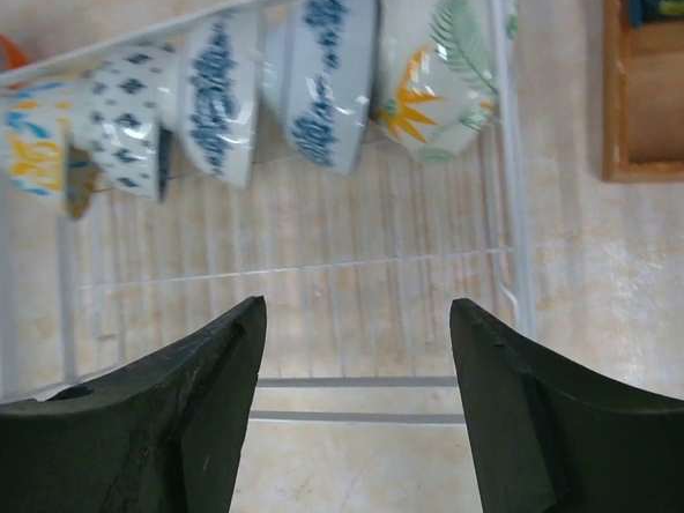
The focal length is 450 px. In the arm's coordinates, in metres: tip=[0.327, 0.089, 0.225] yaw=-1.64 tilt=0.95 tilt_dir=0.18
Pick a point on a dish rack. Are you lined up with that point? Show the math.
Dish rack: pixel (361, 259)
Going straight down, the gripper lands at: (450, 274)
Error right in the image ≈ -0.073 m
Error up in the image ≈ 0.012 m
Image right, in the arm's axes = (cos(yaw), sin(yaw)) = (cos(-1.64), sin(-1.64)) = (-0.069, -0.998)
Image up, in the arm's axes = (-sin(yaw), cos(yaw)) = (0.998, -0.069)
Move = error right × image right + error up × image up = -0.073 × (-0.069, -0.998) + 0.012 × (0.998, -0.069) = (0.017, 0.072) m
Goal = tip + move = (0.327, 0.089) + (0.017, 0.072) = (0.344, 0.161) m
Distance to move = √(0.017² + 0.072²) = 0.074 m
Lined up (within 0.02 m)? 0.074 ≥ 0.02, so no
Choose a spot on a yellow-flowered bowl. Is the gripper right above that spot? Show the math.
Yellow-flowered bowl: pixel (42, 163)
Going straight down, the gripper lands at: (450, 274)
Error right in the image ≈ -0.259 m
Error up in the image ≈ 0.076 m
Image right, in the arm's axes = (cos(yaw), sin(yaw)) = (cos(-1.64), sin(-1.64)) = (-0.069, -0.998)
Image up, in the arm's axes = (-sin(yaw), cos(yaw)) = (0.998, -0.069)
Move = error right × image right + error up × image up = -0.259 × (-0.069, -0.998) + 0.076 × (0.998, -0.069) = (0.094, 0.253) m
Goal = tip + move = (0.327, 0.089) + (0.094, 0.253) = (0.421, 0.342) m
Distance to move = √(0.094² + 0.253²) = 0.270 m
Lined up (within 0.02 m)? 0.270 ≥ 0.02, so no
